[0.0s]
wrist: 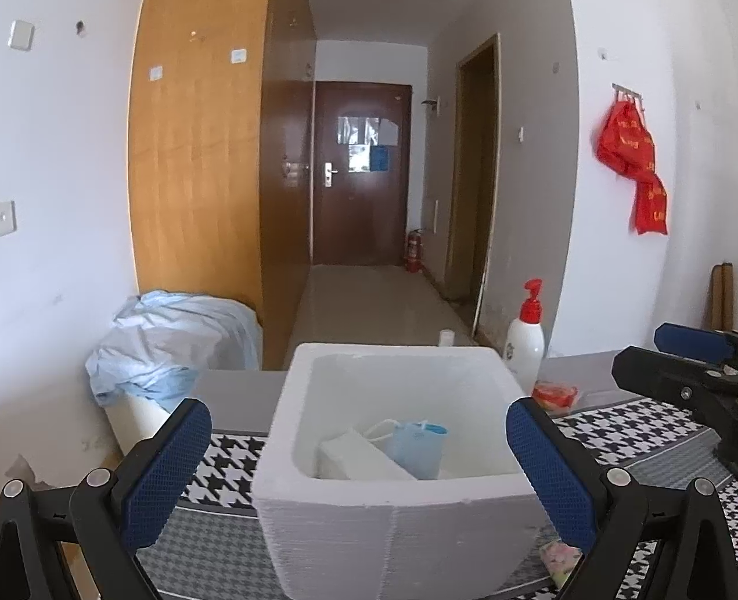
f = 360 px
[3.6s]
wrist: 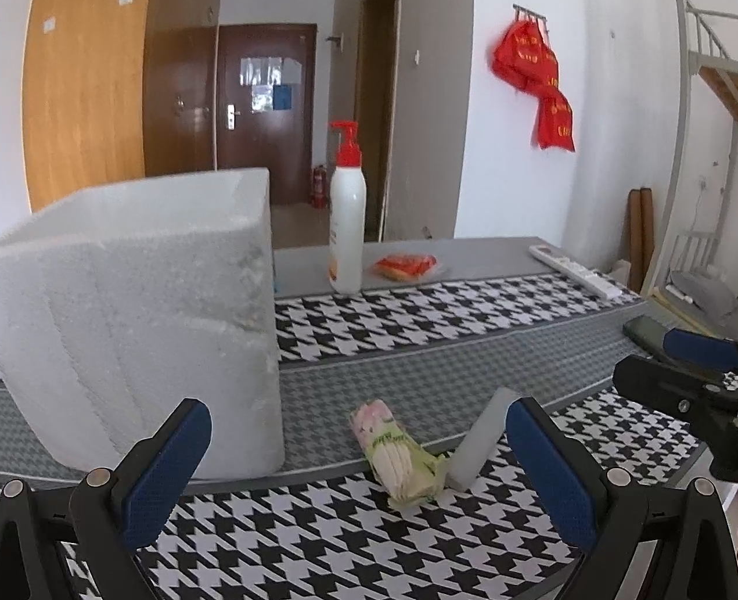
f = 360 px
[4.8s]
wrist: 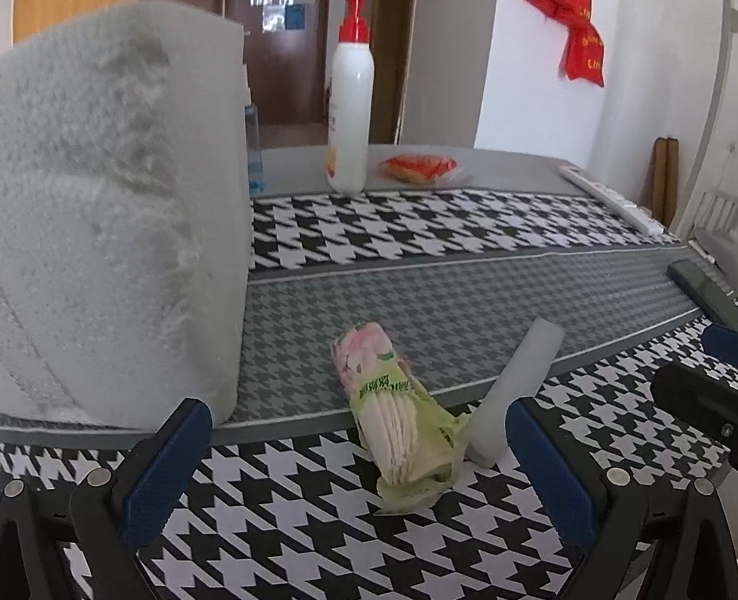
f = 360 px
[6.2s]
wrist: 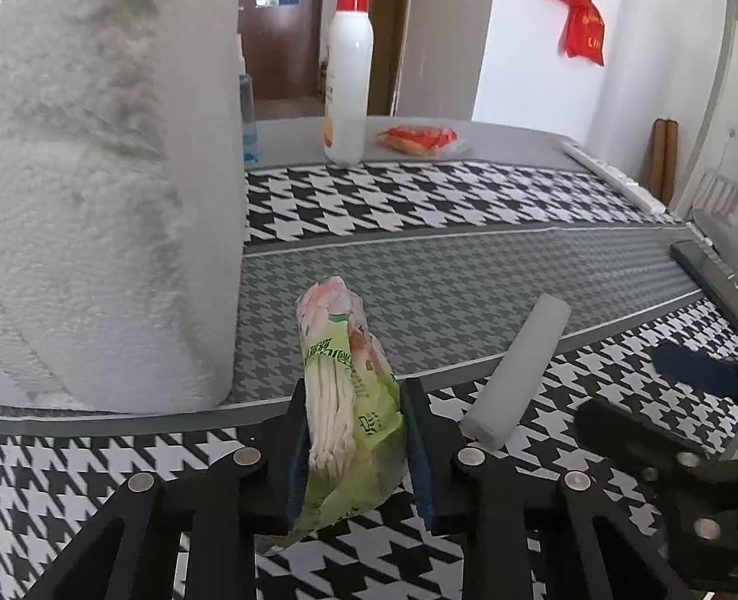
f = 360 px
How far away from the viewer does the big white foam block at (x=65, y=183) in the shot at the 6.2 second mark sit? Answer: 57 millimetres
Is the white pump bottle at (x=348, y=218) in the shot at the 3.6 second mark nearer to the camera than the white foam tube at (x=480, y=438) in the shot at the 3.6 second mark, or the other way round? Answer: the white foam tube
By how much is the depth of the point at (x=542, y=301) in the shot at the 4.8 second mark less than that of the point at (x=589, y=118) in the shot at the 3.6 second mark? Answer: 1193 millimetres
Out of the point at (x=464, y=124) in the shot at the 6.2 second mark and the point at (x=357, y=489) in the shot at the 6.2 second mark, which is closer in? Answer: the point at (x=357, y=489) in the shot at the 6.2 second mark
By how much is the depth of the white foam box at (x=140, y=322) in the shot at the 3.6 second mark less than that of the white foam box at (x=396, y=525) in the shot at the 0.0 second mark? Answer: 28 millimetres
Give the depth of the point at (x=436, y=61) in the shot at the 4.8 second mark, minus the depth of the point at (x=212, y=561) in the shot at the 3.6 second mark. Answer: 1282 millimetres
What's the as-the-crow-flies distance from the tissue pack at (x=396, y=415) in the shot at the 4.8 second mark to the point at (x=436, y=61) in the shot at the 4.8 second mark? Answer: 1795 millimetres
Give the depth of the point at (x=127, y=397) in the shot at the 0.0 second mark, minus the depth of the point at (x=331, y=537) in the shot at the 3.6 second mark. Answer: 770 millimetres
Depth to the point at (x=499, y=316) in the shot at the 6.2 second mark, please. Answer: 196 millimetres
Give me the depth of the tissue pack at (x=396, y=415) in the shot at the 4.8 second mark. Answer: 120 millimetres
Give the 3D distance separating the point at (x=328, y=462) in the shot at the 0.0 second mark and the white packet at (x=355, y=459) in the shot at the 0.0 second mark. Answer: 26 millimetres
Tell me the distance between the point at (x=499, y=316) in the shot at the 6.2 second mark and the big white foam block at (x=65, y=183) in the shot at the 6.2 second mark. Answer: 204 millimetres
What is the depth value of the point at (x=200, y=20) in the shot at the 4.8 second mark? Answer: 78 millimetres
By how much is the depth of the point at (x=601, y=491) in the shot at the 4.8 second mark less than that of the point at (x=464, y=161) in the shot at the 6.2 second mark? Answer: 297 millimetres
